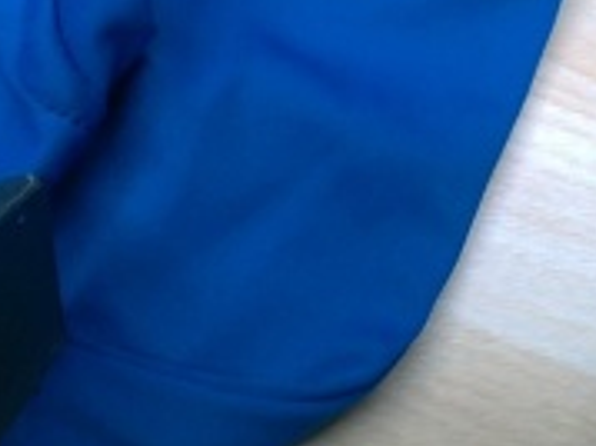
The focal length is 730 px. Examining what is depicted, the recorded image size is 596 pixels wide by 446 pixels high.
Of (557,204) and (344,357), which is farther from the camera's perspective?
(557,204)

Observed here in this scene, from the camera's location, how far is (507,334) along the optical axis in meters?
0.10

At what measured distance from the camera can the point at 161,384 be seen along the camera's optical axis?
8.4 centimetres

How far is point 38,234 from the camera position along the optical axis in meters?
0.08

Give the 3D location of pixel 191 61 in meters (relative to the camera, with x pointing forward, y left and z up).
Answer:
(0.101, 0.015, 0.023)

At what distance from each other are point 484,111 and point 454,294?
0.083ft

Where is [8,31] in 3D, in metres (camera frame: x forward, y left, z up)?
(0.102, 0.041, 0.027)

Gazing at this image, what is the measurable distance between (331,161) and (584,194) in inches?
1.60

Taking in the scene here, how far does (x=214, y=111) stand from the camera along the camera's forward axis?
0.318 feet

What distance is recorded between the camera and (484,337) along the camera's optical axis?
0.324 feet

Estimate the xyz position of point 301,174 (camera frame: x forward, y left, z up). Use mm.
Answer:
(93, -1, 6)

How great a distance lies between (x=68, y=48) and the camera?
0.10m

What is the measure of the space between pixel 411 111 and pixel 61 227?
0.156ft

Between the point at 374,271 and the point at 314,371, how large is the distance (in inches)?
0.55

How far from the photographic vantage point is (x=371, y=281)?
0.291 feet

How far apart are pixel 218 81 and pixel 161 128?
10 millimetres

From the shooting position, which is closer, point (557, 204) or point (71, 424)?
point (71, 424)

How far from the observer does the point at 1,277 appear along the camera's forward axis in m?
0.07

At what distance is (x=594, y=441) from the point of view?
9.3cm

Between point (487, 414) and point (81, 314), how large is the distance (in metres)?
0.05

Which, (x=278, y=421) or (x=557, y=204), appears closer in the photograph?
(x=278, y=421)
